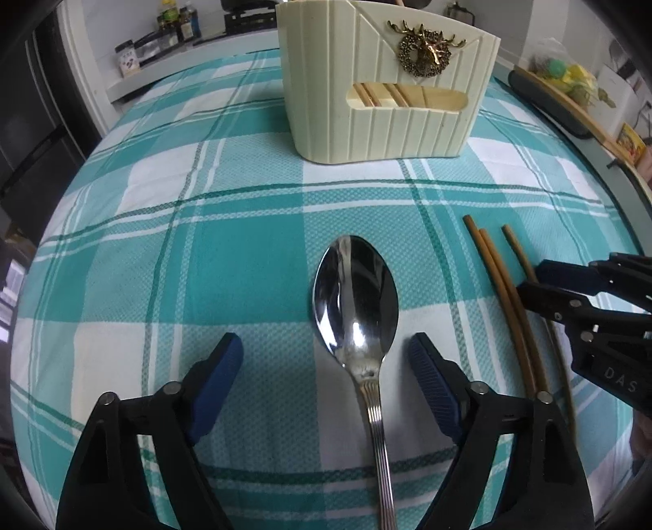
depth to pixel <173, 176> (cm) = 17.9
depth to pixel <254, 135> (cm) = 20.1
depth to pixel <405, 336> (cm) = 11.6
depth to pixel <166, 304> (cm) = 12.4
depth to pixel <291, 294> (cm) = 12.8
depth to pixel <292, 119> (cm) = 17.3
